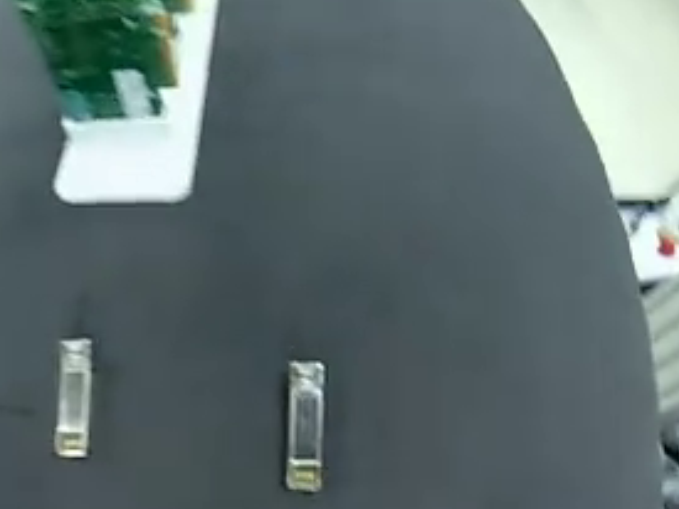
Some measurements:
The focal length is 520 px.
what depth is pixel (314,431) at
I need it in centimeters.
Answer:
Roughly 23.0 centimeters from the viewpoint.
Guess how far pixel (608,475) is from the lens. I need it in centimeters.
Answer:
Maybe 24.1 centimeters.
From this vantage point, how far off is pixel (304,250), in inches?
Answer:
11.0 inches.
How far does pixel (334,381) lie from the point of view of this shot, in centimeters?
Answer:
I'd estimate 24.5 centimeters.
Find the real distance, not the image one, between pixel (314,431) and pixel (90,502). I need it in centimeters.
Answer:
Just about 11.1 centimeters.
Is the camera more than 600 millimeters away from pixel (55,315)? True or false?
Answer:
False.
